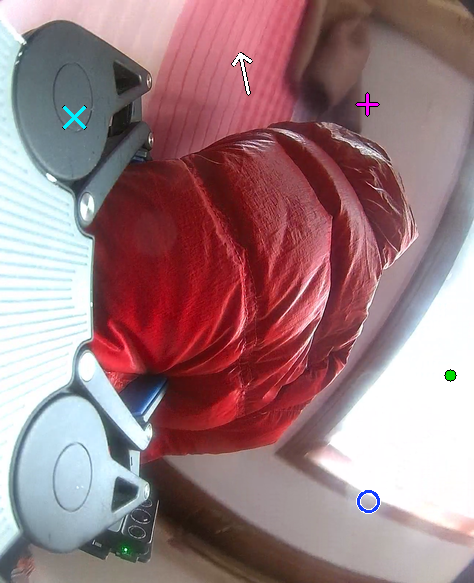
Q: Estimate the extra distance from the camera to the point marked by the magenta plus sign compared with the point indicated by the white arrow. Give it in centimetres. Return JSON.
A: {"estimate_cm": 22}
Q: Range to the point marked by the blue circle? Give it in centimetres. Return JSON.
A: {"estimate_cm": 56}
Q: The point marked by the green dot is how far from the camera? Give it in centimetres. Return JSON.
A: {"estimate_cm": 47}
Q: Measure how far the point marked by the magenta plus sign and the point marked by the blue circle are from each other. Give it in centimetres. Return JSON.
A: {"estimate_cm": 108}
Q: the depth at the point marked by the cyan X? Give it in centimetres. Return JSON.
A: {"estimate_cm": 5}
